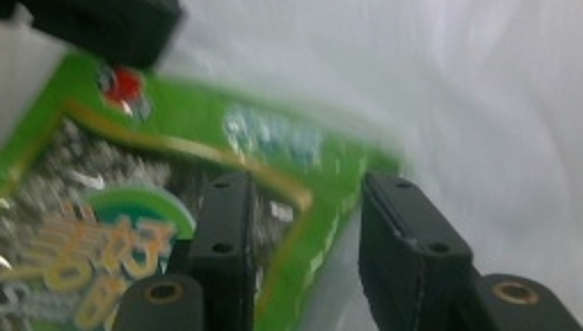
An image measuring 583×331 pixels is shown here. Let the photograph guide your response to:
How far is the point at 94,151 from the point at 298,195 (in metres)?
0.068

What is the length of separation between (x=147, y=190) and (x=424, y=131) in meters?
0.091

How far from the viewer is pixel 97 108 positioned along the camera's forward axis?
161 millimetres

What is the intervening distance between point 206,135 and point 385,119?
59mm

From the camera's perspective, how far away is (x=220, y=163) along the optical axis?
0.488 ft

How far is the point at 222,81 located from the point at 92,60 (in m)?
0.045

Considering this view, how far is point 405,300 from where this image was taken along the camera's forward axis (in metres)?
0.074

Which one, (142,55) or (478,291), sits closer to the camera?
(478,291)

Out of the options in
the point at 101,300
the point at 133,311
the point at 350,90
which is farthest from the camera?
the point at 350,90

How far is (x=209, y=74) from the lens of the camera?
17.8 centimetres

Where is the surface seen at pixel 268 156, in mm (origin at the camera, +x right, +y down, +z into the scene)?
(-7, -3, 150)

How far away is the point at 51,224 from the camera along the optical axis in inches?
5.80

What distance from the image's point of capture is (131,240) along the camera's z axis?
141 mm

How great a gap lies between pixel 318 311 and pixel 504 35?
4.43 inches

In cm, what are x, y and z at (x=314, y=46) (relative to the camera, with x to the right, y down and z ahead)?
(0.8, -4.2, 18.0)

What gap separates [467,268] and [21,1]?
13.2 cm

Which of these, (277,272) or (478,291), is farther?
(277,272)

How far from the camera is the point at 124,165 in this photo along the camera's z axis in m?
0.153

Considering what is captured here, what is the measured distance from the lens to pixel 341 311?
13.9cm

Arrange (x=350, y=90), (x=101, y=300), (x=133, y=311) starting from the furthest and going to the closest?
(x=350, y=90) → (x=101, y=300) → (x=133, y=311)

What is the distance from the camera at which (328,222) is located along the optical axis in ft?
0.453

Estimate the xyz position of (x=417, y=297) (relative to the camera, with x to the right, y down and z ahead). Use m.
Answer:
(0.018, 0.019, 0.071)

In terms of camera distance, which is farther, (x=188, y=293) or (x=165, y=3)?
(x=165, y=3)
